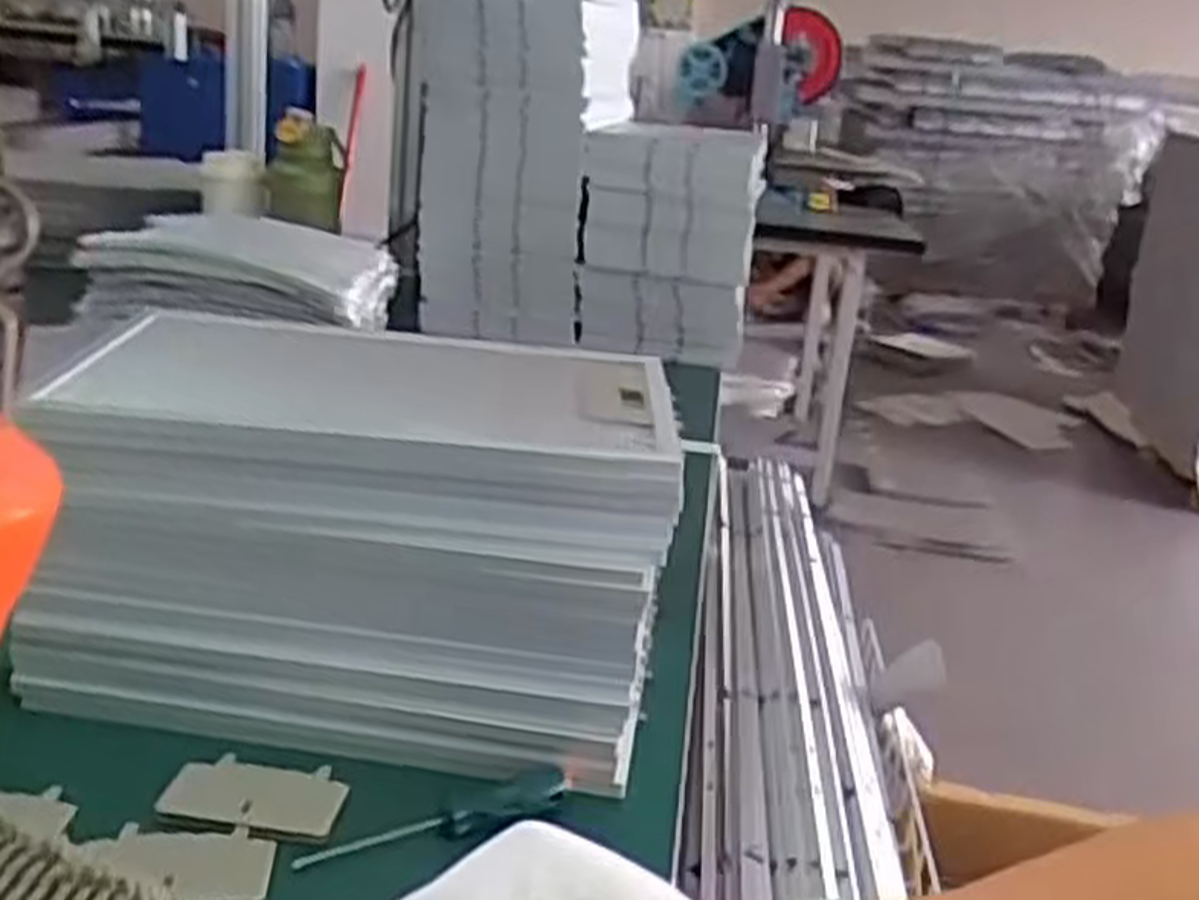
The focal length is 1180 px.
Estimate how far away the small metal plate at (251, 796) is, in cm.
59.5
